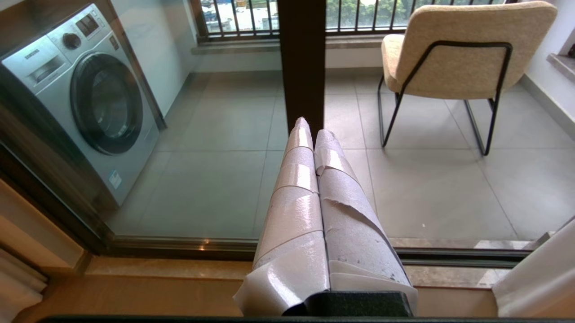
Query: Tell me how far into the scene the point at <213, 237> sits, measured from the camera.
Result: 1.20 m
Query: Tell me how far into the scene the point at <410, 38> sits, measured from the camera.
Result: 1.25 m
Query: Tell me how far into the scene the point at <223, 300> sits, measured from the camera.
Result: 1.15 m
Query: Tell me how far into the scene the point at <438, 175> sits, measured from the camera.
Result: 1.56 m
Query: Tell me how far into the scene the point at <411, 139> sits, measured from the camera.
Result: 1.76 m
Query: Tell me how far into the scene the point at <426, 50> sits, measured from the camera.
Result: 1.27 m
Query: Distance of the point at <524, 171> from the lens?
Result: 1.55 m
Query: How far is the point at <410, 38> from the point at <213, 237>?
Result: 1.19 m
